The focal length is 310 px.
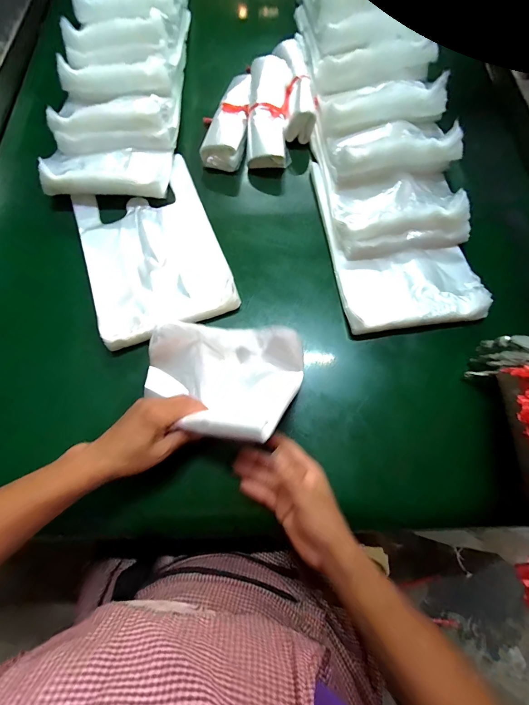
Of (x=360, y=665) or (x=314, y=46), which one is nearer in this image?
(x=360, y=665)

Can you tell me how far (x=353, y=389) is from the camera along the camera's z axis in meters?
0.41

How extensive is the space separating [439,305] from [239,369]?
0.28m

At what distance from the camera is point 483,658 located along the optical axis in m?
0.82

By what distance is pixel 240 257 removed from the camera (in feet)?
1.56

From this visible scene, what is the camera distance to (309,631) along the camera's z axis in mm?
346

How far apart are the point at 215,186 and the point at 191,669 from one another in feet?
1.96

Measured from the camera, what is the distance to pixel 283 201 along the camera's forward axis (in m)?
0.53

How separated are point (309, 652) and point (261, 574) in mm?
152

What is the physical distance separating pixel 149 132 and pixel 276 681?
684 mm

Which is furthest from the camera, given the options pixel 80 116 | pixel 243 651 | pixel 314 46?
pixel 314 46

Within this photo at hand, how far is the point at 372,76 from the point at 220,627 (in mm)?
777

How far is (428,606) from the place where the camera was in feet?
2.83

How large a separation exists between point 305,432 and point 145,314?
0.27 metres

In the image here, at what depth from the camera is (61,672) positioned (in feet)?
0.66

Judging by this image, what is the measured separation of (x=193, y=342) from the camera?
1.308 feet

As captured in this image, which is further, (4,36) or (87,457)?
(4,36)

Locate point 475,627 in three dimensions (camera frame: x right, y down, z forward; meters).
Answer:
(0.579, 0.753, 0.847)

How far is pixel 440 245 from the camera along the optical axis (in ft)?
1.53

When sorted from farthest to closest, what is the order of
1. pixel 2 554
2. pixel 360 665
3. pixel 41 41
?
pixel 41 41 > pixel 360 665 > pixel 2 554

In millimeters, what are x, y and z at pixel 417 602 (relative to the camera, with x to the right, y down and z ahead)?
(428, 702, 867)

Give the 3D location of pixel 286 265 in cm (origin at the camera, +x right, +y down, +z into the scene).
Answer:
(3.5, -13.5, 47.9)
